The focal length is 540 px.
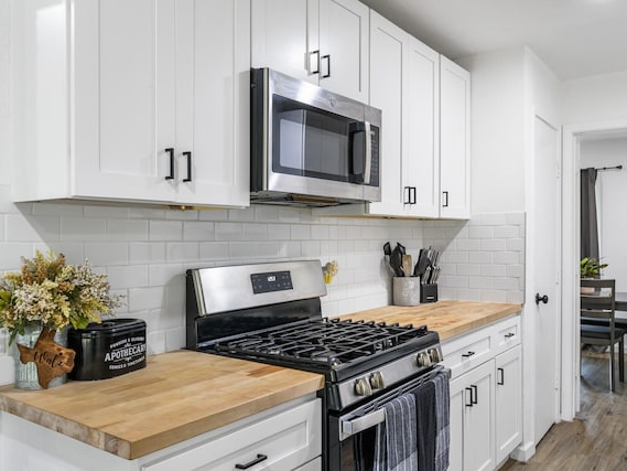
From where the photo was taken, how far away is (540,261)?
348cm

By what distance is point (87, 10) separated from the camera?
4.56ft

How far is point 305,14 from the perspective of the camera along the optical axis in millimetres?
2096

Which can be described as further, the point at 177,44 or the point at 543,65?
the point at 543,65

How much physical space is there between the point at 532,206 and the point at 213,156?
2.28 metres

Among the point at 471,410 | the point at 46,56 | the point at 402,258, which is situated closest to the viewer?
the point at 46,56

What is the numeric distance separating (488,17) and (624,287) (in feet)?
15.2

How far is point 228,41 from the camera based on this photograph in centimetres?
178

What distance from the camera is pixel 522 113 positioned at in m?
3.21

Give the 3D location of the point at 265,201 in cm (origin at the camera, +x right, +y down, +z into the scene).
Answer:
(-20, -14, 223)

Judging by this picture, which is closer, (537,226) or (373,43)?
(373,43)

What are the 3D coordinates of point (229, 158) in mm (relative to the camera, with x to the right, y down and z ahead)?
(-274, -252, 1782)

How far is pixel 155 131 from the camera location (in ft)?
5.10

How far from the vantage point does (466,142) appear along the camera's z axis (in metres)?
3.36

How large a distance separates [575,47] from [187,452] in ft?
10.4

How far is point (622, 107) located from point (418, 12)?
1.82 metres

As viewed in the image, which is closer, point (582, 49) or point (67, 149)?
point (67, 149)

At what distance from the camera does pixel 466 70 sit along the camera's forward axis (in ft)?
11.2

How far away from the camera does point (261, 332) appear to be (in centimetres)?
219

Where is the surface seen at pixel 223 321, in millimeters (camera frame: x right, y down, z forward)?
(-340, 324, 2051)

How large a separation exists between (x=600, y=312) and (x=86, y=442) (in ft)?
16.0

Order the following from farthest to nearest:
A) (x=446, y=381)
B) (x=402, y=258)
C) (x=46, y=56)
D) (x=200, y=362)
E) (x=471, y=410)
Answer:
(x=402, y=258)
(x=471, y=410)
(x=446, y=381)
(x=200, y=362)
(x=46, y=56)

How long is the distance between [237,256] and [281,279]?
8.7 inches
